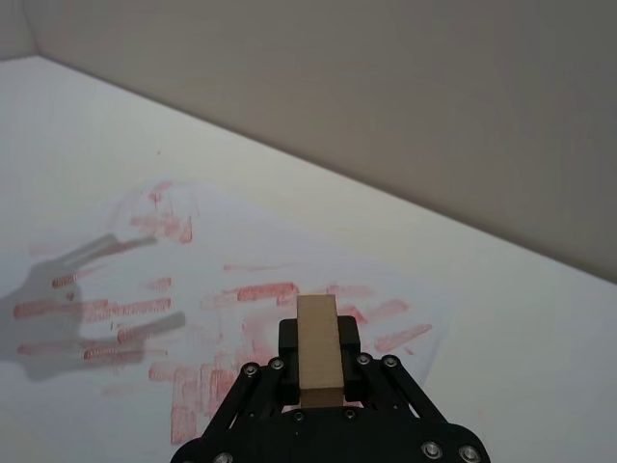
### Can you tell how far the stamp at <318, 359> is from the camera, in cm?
Close to 15 centimetres.

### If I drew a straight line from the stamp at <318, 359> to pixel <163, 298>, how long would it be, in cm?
Roughly 15 centimetres in a straight line.

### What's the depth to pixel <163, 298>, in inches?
Maybe 10 inches.

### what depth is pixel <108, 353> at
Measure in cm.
I'd estimate 22 centimetres.

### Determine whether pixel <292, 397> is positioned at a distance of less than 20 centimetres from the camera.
Yep

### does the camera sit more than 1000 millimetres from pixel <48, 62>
Nope

